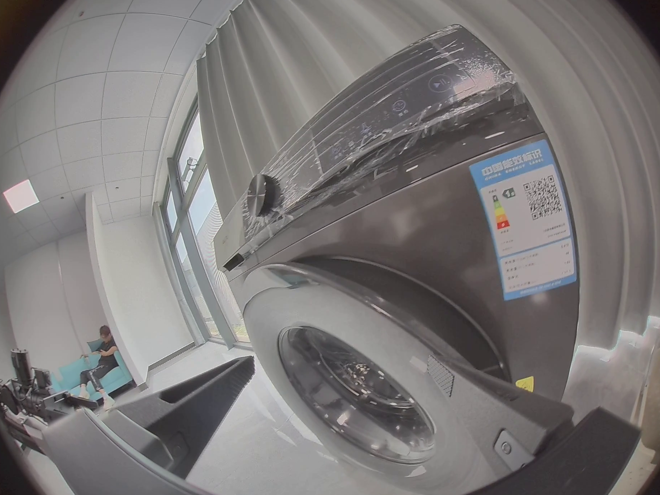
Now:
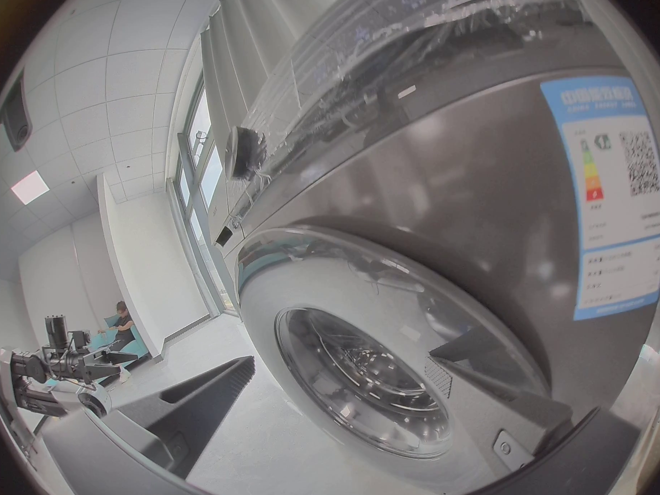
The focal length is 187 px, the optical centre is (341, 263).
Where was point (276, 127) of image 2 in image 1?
[299, 182]
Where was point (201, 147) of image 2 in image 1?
[191, 173]
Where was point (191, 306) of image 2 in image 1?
[176, 333]
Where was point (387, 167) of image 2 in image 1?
[377, 218]
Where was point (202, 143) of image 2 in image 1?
[192, 169]
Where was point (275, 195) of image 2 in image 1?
[295, 230]
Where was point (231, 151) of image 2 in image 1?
[255, 193]
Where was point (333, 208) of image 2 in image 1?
[342, 241]
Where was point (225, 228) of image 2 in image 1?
[238, 254]
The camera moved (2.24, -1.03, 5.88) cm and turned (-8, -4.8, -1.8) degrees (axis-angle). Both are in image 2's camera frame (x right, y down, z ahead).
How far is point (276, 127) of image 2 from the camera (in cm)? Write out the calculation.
Same point in image 1: (299, 182)
Lens distortion: too large to triangulate
Depth by eye ≈ 11.4 cm
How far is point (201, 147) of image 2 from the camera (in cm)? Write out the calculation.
Same point in image 1: (191, 173)
Lens distortion: too large to triangulate
Depth by eye ≈ 156.2 cm
